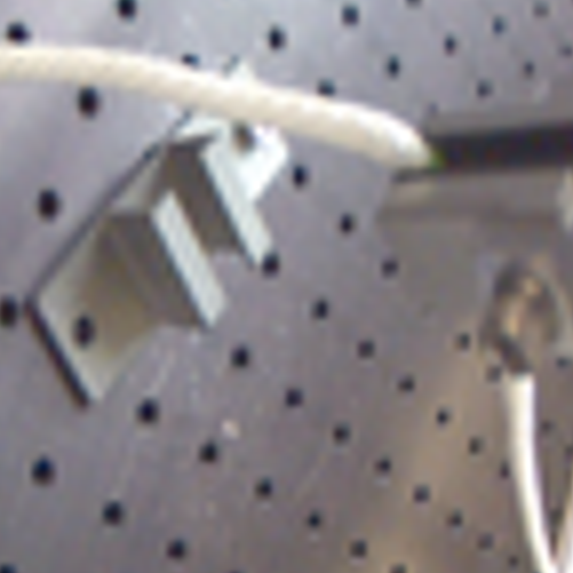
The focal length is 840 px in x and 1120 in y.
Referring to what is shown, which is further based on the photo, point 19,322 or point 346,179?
point 346,179

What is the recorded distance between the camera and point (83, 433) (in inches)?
9.04

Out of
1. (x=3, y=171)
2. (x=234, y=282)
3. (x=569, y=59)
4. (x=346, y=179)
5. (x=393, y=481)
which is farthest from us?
(x=569, y=59)

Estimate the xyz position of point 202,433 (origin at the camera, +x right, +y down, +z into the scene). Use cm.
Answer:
(-2.5, 3.4, 25.5)

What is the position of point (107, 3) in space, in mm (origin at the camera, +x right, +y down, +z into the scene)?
(-50, -60, 227)

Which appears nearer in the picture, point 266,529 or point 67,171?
point 67,171

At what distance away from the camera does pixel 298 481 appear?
11.08 inches

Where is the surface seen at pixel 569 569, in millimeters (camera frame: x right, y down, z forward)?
(151, 115, 424)

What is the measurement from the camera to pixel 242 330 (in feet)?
0.863

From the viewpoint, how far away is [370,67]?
29.3cm

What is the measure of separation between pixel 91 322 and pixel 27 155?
0.039 meters

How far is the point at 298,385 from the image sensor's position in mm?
279

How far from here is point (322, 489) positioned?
11.34 inches

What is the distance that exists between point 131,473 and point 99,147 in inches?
2.82

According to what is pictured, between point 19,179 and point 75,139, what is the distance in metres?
0.019

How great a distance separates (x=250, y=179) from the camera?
10.10 inches

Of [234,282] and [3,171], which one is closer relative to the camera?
[3,171]

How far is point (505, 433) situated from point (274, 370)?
0.134 m

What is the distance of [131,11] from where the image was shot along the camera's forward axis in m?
0.236

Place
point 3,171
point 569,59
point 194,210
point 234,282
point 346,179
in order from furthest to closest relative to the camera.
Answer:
1. point 569,59
2. point 346,179
3. point 234,282
4. point 194,210
5. point 3,171

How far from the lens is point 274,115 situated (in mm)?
136

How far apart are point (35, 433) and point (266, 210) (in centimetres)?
9.1

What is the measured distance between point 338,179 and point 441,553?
0.128 meters
